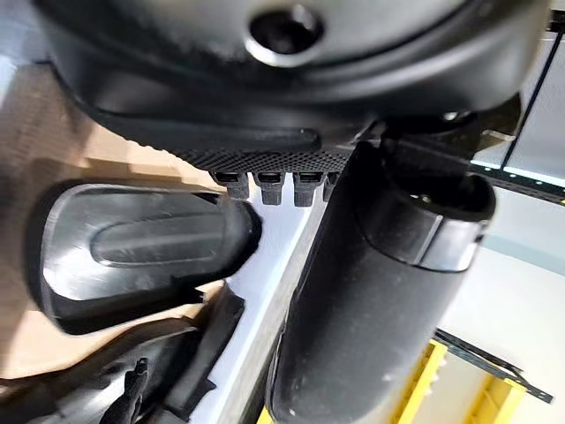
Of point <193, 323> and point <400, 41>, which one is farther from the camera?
point <193, 323>
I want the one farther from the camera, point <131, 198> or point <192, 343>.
point <192, 343>
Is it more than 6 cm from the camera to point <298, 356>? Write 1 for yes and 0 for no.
1
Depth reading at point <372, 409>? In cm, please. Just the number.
8.2
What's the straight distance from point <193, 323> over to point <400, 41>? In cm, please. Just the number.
39.4
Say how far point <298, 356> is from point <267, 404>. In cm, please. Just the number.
3.4
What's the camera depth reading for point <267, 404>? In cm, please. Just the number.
9.8
